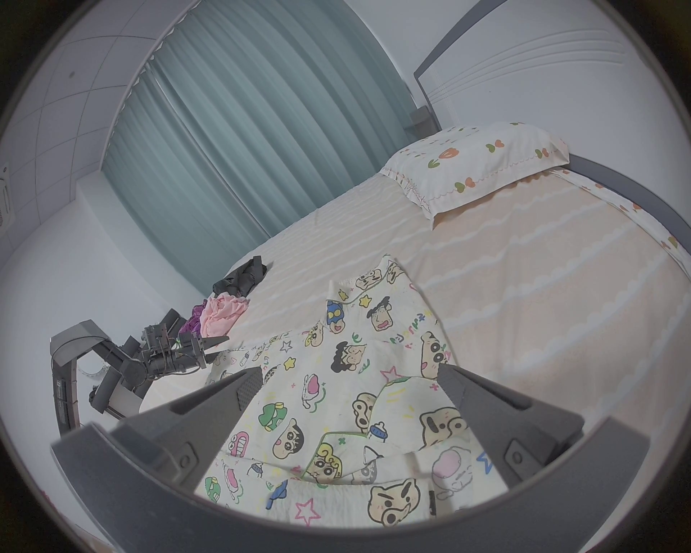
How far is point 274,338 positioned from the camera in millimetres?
347

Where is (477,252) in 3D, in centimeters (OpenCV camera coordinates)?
(19.9, -3.6, 24.5)

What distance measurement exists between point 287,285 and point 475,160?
568 millimetres

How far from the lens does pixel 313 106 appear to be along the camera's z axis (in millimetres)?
1034

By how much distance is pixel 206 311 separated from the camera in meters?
0.535

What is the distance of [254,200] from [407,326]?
5.633 ft

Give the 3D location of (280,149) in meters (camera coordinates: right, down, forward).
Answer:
(-0.507, -0.992, 1.235)

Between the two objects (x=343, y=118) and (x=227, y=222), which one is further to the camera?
(x=227, y=222)

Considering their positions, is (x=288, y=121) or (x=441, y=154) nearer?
(x=441, y=154)

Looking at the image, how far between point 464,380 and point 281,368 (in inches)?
11.28

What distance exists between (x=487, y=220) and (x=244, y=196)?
5.813 feet

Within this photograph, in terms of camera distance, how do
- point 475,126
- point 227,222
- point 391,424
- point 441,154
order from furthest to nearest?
point 227,222 > point 475,126 > point 441,154 > point 391,424

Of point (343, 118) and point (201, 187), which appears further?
point (201, 187)

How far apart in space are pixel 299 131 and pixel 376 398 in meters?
1.602

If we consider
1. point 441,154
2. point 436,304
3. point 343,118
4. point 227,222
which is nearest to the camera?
point 436,304

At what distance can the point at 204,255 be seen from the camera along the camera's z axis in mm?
1880

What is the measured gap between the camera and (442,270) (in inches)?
10.26

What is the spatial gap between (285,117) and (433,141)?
1.126 m

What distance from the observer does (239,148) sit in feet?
3.989

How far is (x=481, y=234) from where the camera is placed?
0.865 feet

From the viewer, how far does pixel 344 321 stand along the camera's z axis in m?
0.290

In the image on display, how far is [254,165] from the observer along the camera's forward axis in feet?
4.289

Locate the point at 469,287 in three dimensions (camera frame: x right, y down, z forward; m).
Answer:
(0.162, 0.014, 0.214)
